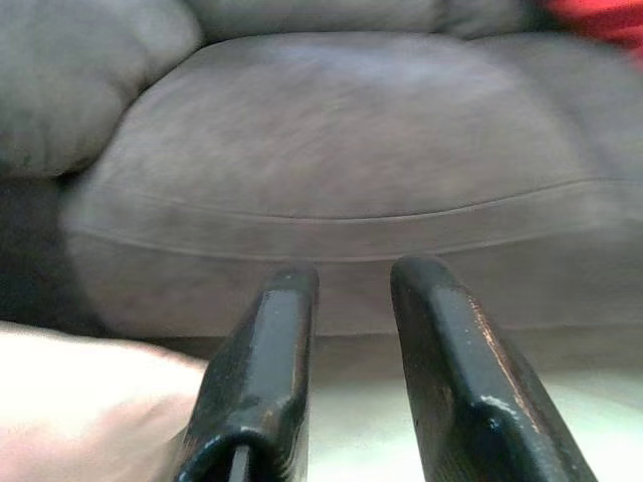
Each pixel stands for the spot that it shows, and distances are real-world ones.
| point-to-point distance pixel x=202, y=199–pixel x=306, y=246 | 0.10 m |
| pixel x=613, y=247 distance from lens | 0.39 m |
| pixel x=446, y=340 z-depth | 0.06 m |
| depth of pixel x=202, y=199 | 0.36 m |
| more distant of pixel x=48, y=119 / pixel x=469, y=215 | pixel x=469, y=215 |
